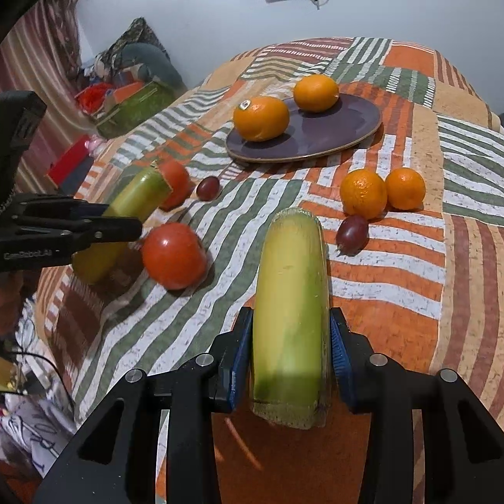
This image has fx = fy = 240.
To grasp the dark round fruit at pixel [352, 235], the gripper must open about two centimetres.
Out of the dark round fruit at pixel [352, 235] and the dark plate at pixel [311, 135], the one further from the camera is the dark plate.
